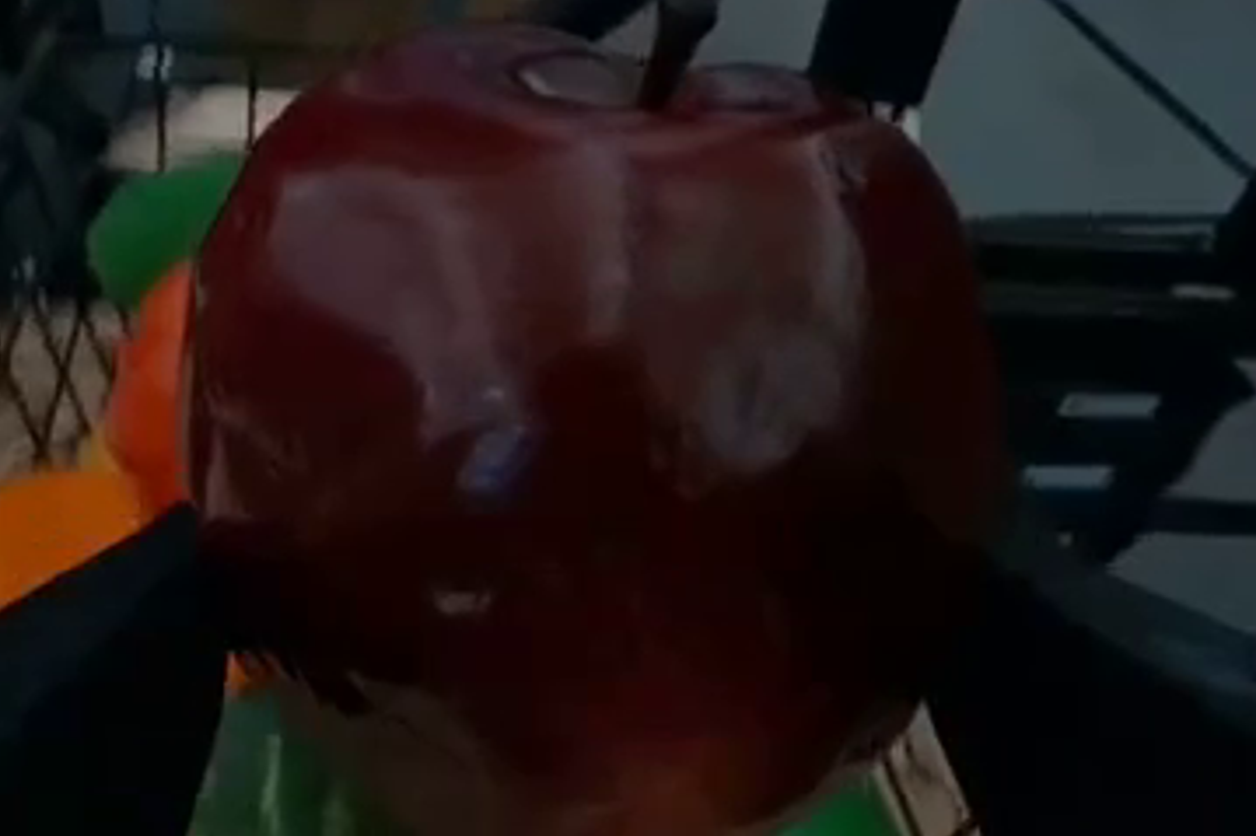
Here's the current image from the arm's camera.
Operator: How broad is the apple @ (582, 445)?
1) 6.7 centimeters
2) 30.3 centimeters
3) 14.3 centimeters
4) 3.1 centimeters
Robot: 1
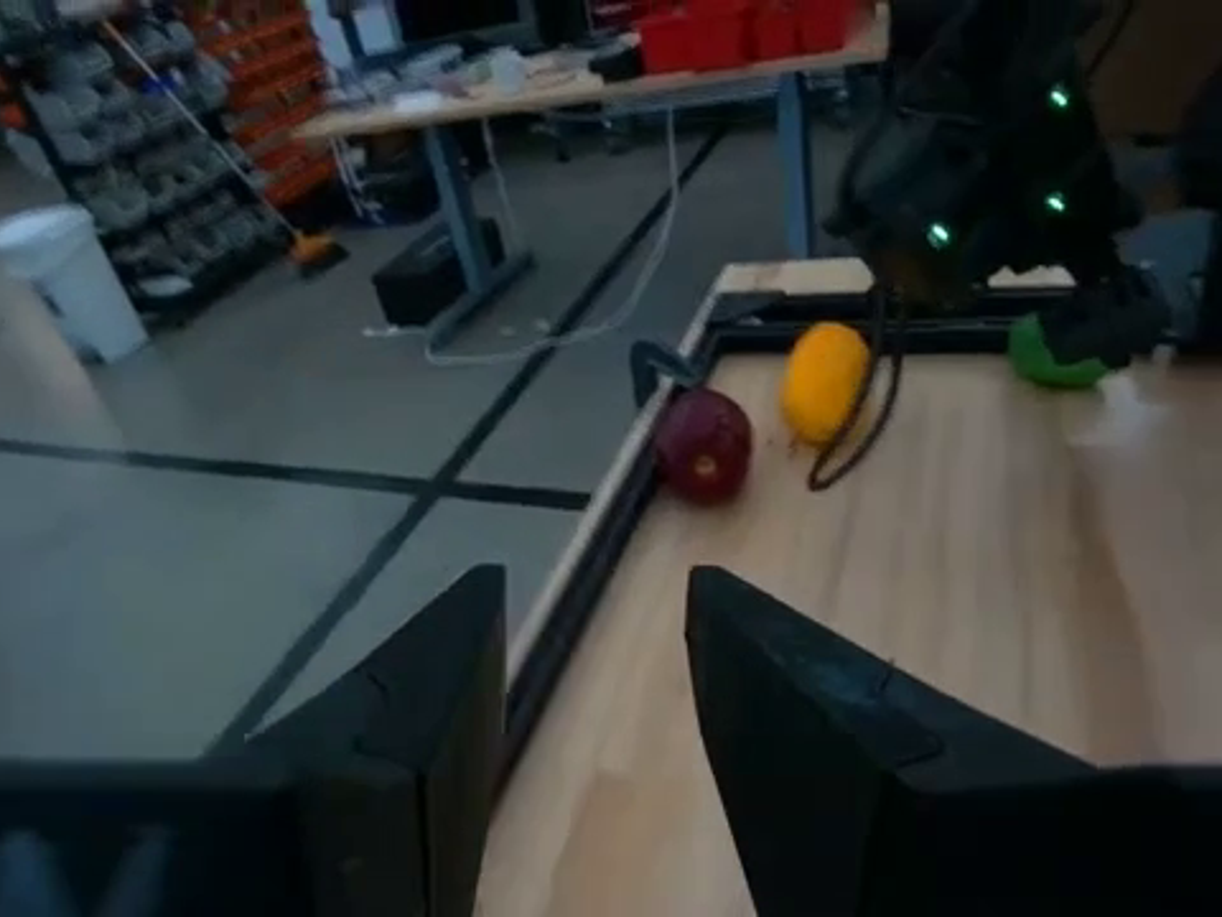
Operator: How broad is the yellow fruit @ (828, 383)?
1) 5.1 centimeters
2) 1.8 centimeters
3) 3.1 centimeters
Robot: 1
